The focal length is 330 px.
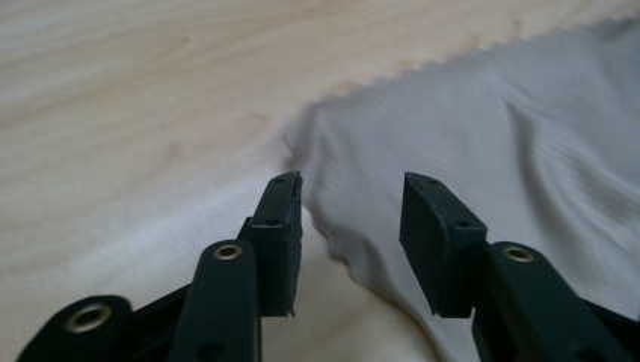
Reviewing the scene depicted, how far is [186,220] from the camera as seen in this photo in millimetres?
135

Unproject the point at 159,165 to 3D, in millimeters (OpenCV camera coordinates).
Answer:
(-71, -7, 144)

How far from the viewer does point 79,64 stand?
162mm

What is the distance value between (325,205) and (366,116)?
0.168 ft

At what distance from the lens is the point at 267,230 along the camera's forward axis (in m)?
0.073

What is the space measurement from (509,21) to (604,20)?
0.063 meters

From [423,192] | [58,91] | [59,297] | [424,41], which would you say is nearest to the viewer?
[423,192]

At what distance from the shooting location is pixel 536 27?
197 mm

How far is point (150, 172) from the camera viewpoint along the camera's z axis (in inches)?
5.60

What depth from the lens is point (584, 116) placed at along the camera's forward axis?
0.562ft

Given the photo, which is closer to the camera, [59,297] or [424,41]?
[59,297]

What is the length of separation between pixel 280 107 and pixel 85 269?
4.15 inches

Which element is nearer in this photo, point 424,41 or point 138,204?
point 138,204

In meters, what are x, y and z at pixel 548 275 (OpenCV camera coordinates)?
(0.043, 0.018, 0.062)

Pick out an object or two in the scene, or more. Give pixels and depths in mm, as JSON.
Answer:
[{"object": "cloth", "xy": [491, 128], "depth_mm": 164}]

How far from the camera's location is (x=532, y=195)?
0.494ft

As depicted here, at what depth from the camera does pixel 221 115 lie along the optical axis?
0.156 meters

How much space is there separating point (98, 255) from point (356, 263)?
4.00 inches
